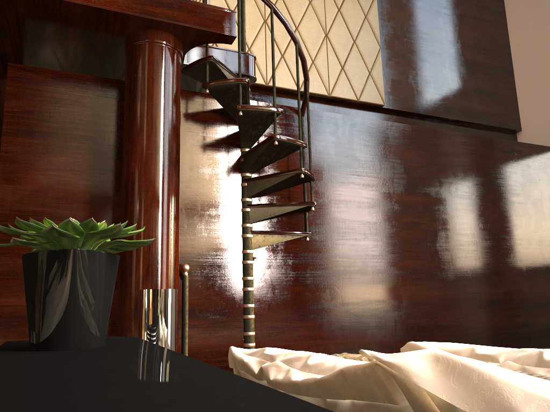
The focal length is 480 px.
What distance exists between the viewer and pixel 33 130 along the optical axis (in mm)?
2630

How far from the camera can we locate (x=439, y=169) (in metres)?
3.83

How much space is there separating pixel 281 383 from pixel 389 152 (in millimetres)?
3184

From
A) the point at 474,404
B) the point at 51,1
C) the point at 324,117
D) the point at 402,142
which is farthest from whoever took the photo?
the point at 402,142

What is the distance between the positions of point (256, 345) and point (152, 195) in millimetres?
1149

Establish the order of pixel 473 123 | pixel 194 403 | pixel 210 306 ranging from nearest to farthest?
pixel 194 403 → pixel 210 306 → pixel 473 123

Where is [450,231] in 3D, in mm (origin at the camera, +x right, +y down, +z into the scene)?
(1384, 201, 3748)

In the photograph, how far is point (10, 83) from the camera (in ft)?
8.62

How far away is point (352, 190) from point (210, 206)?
1.08 meters

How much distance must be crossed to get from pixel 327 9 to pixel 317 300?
274cm

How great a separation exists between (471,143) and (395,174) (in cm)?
90

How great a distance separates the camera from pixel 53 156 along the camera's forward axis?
8.69 feet

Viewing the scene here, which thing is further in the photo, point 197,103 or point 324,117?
point 324,117

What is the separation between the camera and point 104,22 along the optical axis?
254 centimetres

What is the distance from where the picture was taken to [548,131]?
495cm

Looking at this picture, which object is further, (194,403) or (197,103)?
(197,103)

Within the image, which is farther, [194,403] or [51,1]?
[51,1]

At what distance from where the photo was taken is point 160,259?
240 centimetres

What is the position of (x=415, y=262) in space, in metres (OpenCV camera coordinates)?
(1.05, 0.42, 3.55)

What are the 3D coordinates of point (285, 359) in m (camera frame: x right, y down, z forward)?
(0.02, 0.23, 0.70)

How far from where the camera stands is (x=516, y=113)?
5.26m

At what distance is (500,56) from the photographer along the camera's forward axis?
5.33m

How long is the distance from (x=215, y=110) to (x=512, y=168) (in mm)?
2718
